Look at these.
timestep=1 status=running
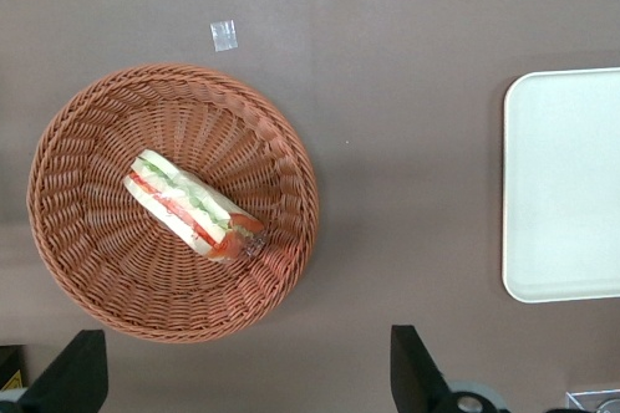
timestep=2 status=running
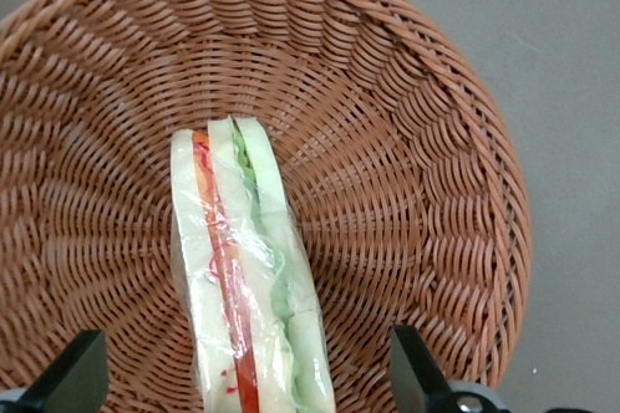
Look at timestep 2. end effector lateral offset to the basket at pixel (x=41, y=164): 0.120m left
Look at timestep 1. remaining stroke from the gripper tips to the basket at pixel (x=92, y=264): 0.355m
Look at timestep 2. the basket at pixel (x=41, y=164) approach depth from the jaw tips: 0.110m
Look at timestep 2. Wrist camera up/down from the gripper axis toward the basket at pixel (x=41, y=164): up
